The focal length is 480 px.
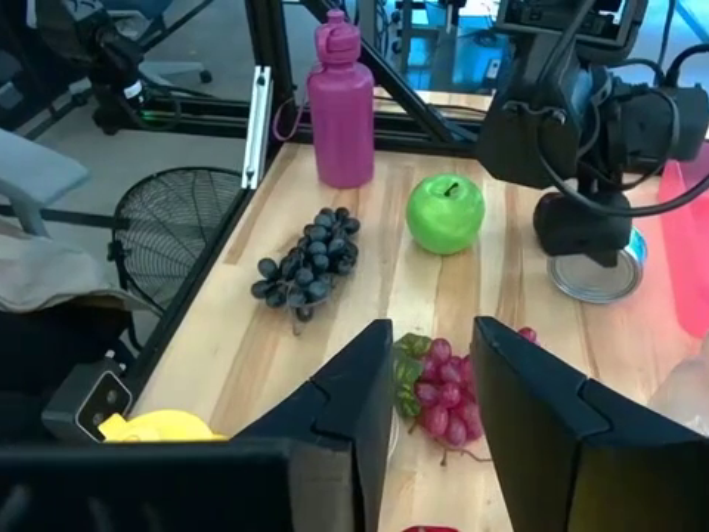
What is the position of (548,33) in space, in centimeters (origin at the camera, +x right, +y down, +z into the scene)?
(11.4, -13.7, 27.2)

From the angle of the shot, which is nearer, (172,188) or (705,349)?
(705,349)

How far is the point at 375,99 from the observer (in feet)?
2.37

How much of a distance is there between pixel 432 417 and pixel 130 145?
2.28 metres

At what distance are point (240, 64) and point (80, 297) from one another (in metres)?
2.31

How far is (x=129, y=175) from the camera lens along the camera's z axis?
2094 millimetres

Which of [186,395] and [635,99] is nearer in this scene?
[635,99]

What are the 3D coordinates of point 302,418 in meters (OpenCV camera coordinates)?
(-0.007, 0.020, 0.064)

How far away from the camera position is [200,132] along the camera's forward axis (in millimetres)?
714

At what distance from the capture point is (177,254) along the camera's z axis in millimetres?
1229

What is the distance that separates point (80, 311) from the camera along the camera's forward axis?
79.5cm

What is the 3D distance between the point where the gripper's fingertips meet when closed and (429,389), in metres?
0.26

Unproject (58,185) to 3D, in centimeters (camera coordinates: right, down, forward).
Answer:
(-42.1, -11.5, 72.2)

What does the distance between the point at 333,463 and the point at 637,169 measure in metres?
0.37

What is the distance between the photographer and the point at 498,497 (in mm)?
333

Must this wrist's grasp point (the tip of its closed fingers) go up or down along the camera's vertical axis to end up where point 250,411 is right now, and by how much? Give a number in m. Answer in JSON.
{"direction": "down", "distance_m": 0.098}

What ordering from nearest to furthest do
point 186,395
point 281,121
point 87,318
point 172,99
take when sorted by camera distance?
point 186,395, point 281,121, point 172,99, point 87,318

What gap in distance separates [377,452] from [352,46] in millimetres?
486

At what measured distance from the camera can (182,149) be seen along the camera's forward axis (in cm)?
220.8

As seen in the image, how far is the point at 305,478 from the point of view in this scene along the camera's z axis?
0.04 meters

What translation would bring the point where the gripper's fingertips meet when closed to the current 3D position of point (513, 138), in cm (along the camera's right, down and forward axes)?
(7.3, -9.3, 16.7)

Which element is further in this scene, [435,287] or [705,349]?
[435,287]

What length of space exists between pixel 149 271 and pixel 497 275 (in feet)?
3.42

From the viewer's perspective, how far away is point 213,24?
10.522 feet

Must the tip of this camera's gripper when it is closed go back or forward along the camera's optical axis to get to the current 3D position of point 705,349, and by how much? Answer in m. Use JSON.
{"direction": "forward", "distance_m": 0.108}

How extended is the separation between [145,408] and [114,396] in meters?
0.03

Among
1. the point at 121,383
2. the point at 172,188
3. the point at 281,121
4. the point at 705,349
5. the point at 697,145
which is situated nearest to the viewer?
the point at 705,349
